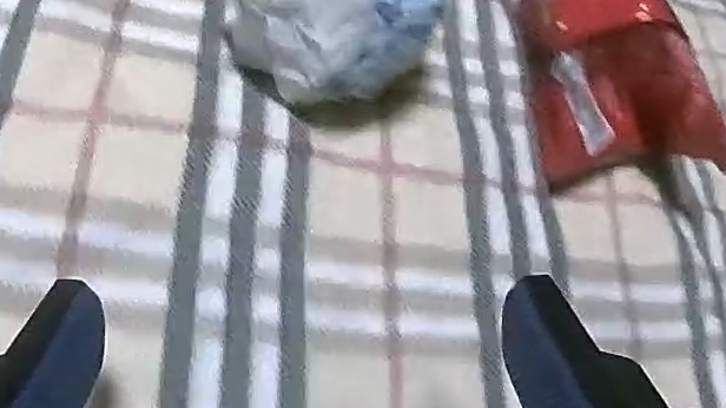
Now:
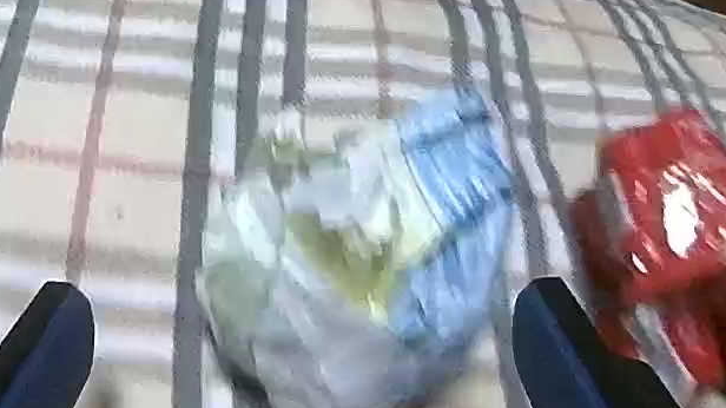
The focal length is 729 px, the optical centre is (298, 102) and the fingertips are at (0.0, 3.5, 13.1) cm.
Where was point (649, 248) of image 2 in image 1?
[572, 12]
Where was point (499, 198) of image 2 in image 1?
out of view
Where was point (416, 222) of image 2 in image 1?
out of view
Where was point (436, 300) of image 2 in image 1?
out of view
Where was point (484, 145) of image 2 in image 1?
out of view
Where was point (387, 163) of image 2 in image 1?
out of view
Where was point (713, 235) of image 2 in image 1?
[628, 6]
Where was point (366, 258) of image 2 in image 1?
out of view
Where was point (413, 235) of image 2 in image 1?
out of view
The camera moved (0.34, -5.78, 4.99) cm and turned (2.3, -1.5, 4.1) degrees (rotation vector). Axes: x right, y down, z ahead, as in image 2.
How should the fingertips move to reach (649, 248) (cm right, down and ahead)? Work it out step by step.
Match in image 1: (572, 12)
Lens distortion: too large to triangulate
Estimated depth ≈ 14.8 cm
Right of the camera ≈ 7.9 cm
Down from the camera ≈ 3.3 cm
Offset = (right, down, depth) - fingertips = (7.9, 3.3, 14.8) - (0.0, 3.5, 13.1) = (7.9, -0.2, 1.7) cm
Is that point where the fingertips would close? no
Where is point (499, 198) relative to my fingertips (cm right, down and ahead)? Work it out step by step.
Match in image 1: out of view, so can't triangulate
Estimated depth ≈ 12.7 cm
Right of the camera = (x - centre x) · depth / focal length = (499 - 298) · 12.7 / 729 = 3.5 cm
Down from the camera = (y - centre y) · depth / focal length = (198 - 102) · 12.7 / 729 = 1.7 cm
Offset = (right, down, depth) - fingertips = (3.5, 1.7, 12.7) - (0.0, 3.5, 13.1) = (3.5, -1.8, -0.4) cm
Is that point where the fingertips would close? no
